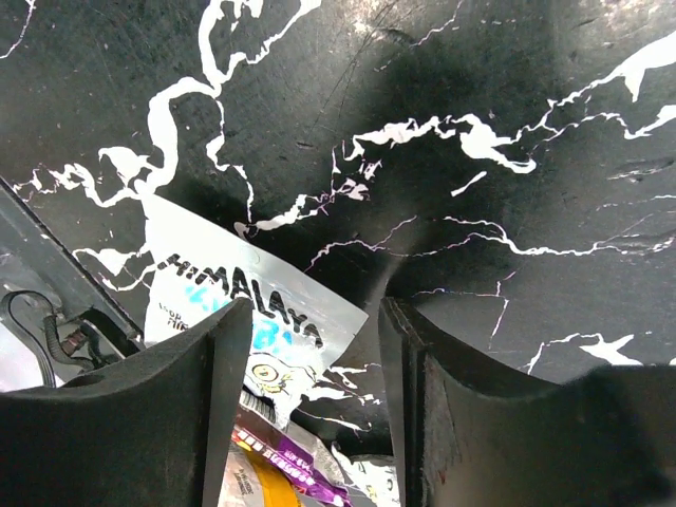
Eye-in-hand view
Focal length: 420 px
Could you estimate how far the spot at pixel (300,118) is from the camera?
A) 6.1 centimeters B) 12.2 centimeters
B

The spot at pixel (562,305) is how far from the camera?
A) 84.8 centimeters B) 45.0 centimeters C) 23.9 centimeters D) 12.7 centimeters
D

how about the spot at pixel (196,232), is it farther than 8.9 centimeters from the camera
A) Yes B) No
A

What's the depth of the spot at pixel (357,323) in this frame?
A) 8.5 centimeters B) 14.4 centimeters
B

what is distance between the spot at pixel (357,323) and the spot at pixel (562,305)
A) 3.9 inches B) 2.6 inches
B

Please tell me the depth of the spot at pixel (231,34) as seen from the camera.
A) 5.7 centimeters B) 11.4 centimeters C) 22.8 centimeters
B

